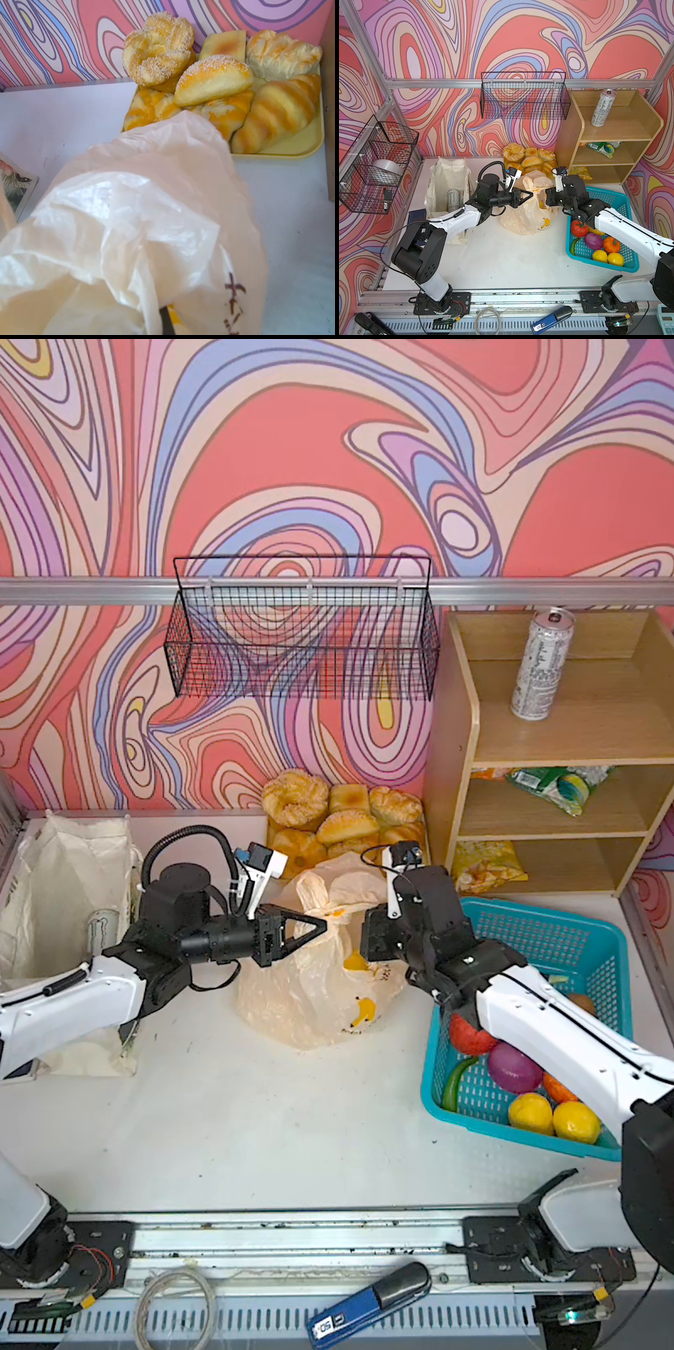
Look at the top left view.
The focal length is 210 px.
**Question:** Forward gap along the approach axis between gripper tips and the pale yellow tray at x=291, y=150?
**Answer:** ~21.9 cm.

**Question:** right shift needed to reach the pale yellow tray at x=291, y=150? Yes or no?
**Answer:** Yes.

